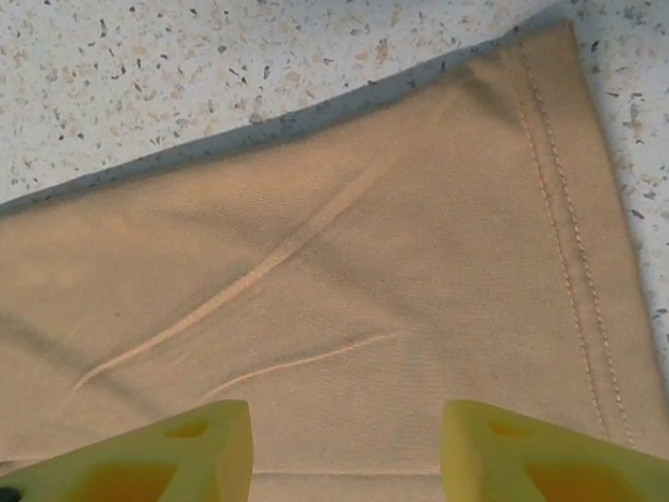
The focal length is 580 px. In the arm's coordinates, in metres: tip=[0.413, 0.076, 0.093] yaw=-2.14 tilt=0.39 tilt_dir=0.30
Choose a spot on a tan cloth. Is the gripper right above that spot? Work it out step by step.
Tan cloth: pixel (424, 253)
Going straight down, the gripper lands at: (426, 276)
Gap right in the picture ≈ -0.001 m
Gap up in the picture ≈ 0.007 m
Picture right, in the arm's axes = (cos(yaw), sin(yaw)) = (cos(-2.14), sin(-2.14)) = (-0.539, -0.842)
Picture up, in the arm's axes = (-sin(yaw), cos(yaw)) = (0.842, -0.539)
Move = gap right * picture right + gap up * picture up = -0.001 * (-0.539, -0.842) + 0.007 * (0.842, -0.539) = (0.006, -0.003) m
New position = tip + move = (0.413, 0.076) + (0.006, -0.003) = (0.419, 0.073) m
Distance to move = sqrt(0.006^2 + (-0.003)^2) = 0.007 m
Lined up (within 0.02 m)? 0.007 < 0.02, so yes
